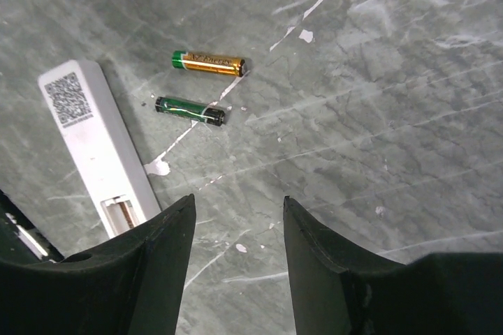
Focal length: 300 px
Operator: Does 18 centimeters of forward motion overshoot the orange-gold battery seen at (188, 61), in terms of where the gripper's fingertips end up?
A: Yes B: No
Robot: A
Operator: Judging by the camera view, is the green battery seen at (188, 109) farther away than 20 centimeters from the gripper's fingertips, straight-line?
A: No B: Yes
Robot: A
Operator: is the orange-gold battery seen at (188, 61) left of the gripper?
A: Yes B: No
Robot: A
